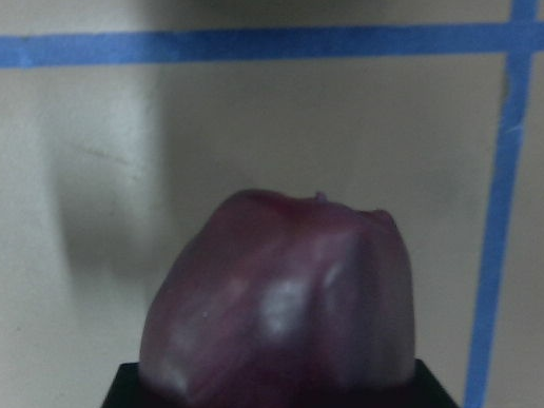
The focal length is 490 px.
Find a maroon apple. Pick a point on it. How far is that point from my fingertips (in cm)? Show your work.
Where the fingertips would meet: pixel (268, 378), depth ≈ 16.0 cm
Maroon apple: pixel (277, 343), depth ≈ 11.9 cm
Ahead = object depth - fingertip depth = 11.9 - 16.0 = -4.1 cm
Right of the fingertips ≈ -0.1 cm
Down from the fingertips ≈ -2.4 cm
Straight-line distance = sqrt(ahead^2 + right^2 + down^2) = sqrt((-4.1)^2 + (-0.1)^2 + (-2.4)^2) = 4.8 cm
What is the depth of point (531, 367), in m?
0.207
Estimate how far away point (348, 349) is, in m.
0.121
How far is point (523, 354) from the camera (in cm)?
20.4
